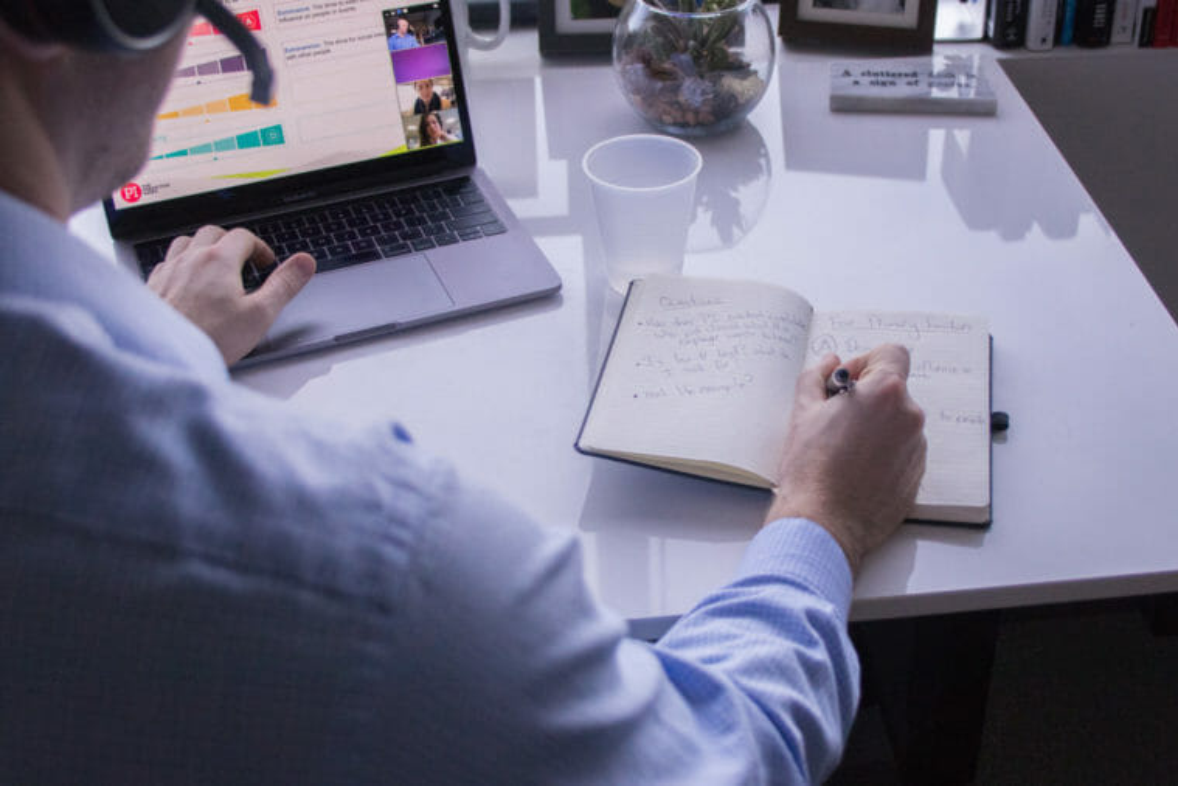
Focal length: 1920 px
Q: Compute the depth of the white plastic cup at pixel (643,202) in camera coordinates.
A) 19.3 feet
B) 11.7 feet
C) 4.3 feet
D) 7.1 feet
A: C)
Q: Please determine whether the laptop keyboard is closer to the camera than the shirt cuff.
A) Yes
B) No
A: B)
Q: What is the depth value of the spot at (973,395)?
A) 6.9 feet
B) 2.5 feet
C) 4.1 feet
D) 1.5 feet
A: C)
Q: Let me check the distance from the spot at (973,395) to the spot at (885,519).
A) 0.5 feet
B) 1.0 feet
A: A)
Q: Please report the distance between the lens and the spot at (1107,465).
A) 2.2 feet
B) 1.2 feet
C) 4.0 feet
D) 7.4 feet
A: C)
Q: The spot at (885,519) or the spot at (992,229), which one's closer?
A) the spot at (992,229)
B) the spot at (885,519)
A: B)
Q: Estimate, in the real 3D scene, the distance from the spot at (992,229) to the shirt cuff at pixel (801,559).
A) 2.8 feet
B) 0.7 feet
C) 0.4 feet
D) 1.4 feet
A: D)
